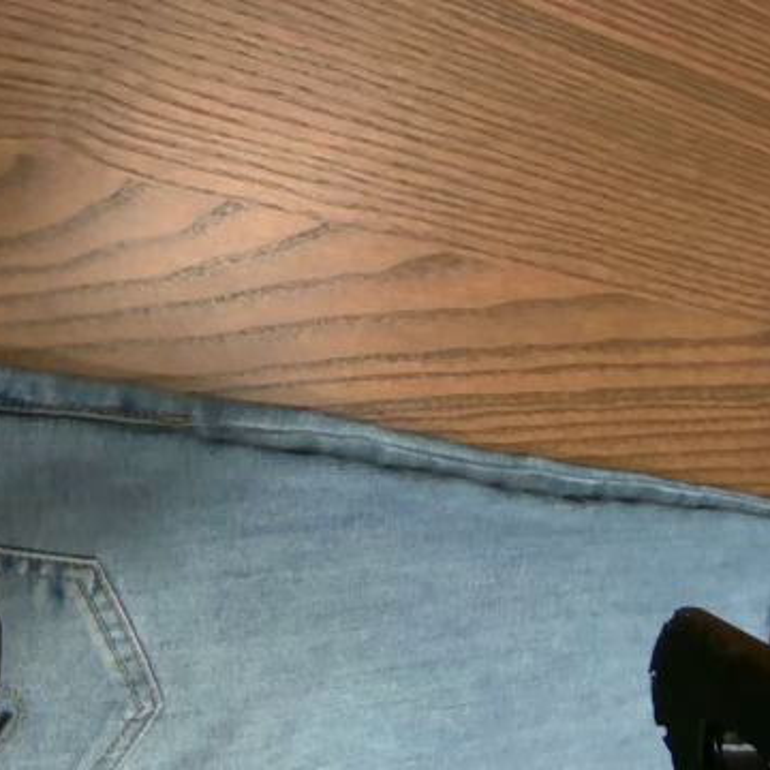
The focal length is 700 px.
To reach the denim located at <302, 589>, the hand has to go left.
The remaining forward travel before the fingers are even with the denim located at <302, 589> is 12.9 cm.
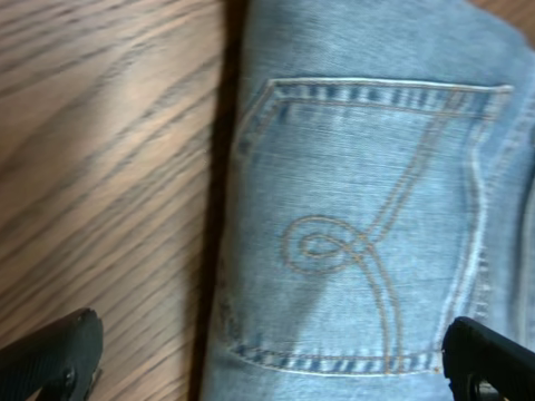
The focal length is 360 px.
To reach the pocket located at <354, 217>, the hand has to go right.
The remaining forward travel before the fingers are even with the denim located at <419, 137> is 6.9 cm.
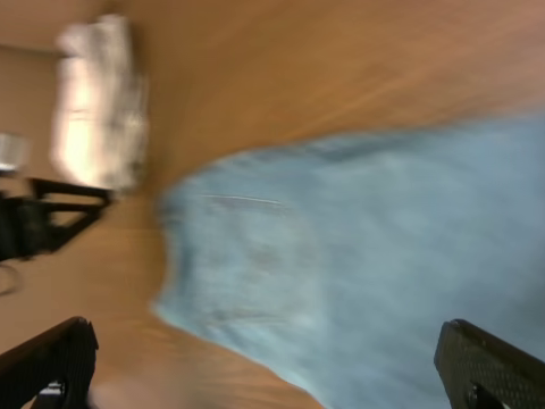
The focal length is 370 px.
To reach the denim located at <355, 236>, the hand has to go right.
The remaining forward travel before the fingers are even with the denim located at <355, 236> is 19.5 cm.
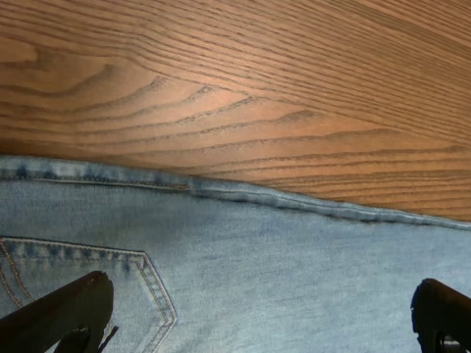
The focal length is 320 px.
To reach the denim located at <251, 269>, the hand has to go left.
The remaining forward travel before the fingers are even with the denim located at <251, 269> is 13.2 cm.
